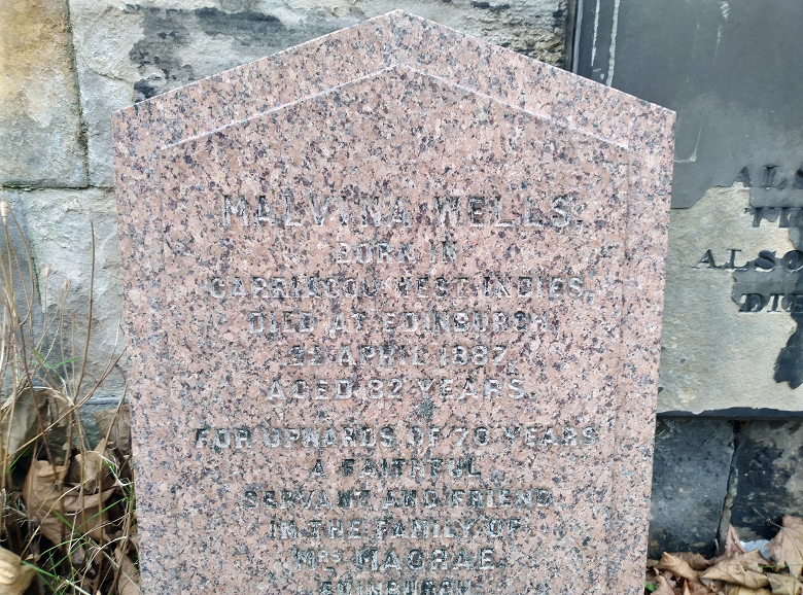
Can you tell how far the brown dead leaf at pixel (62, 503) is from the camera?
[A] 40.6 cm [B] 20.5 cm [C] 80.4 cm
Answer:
[C] 80.4 cm
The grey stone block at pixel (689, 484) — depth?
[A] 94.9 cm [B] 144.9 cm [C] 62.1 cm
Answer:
[A] 94.9 cm
